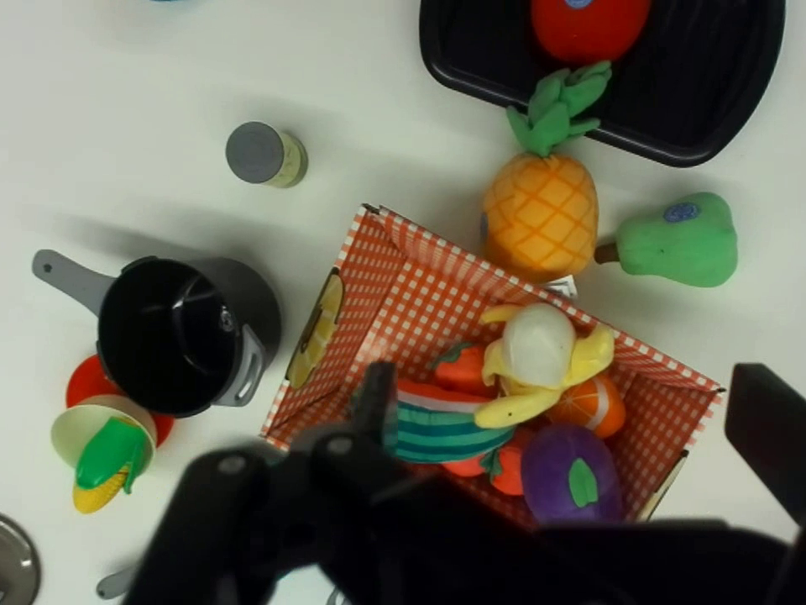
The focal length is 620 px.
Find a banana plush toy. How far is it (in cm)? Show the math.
Location: (541, 360)
Edge pixels: (484, 363), (600, 371)
Span in pixels = √((600 − 484)² + (371 − 363)²) = 116 px
True span ≈ 7.8 cm
Distance from the camera = focal length × true span ÷ span in pixels = 620 × 7.8 ÷ 116 = 41.7 cm
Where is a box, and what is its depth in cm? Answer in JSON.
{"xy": [421, 286], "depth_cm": 49.3}
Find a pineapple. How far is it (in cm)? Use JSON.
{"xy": [541, 202], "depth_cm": 40.8}
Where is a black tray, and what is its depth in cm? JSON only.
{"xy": [675, 107], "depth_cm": 46.0}
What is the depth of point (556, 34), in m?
0.418
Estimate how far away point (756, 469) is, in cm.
14.5
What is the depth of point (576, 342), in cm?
40.0
